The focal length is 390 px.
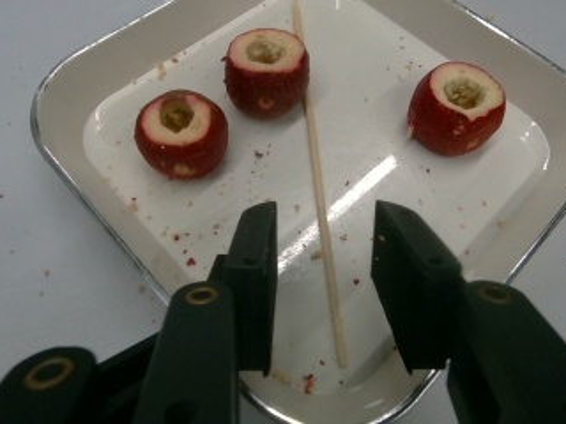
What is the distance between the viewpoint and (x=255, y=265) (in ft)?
0.226

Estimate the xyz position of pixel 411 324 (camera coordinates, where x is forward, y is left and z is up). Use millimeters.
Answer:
(71, -24, -21)

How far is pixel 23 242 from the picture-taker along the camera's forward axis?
124 millimetres

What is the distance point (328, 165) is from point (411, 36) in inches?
2.98

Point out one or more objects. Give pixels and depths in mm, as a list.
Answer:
- thin wooden skewer (319,177): 132 mm
- white tray (62,87): 131 mm

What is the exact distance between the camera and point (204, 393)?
46 millimetres

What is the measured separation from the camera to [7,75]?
0.153 meters

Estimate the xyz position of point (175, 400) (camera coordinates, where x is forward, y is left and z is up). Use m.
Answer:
(0.045, 0.013, -0.022)

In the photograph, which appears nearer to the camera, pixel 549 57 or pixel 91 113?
pixel 91 113

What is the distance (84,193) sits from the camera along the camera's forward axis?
0.113 m

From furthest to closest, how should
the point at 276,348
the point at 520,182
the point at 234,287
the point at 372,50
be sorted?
the point at 372,50
the point at 520,182
the point at 276,348
the point at 234,287

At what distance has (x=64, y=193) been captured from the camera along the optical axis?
0.132 metres

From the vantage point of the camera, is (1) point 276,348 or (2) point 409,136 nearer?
(1) point 276,348

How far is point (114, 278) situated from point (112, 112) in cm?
6.3

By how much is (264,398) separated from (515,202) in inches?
4.14

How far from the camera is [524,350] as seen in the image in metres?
0.052

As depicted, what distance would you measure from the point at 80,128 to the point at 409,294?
12.5 cm

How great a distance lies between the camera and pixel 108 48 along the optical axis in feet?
0.454
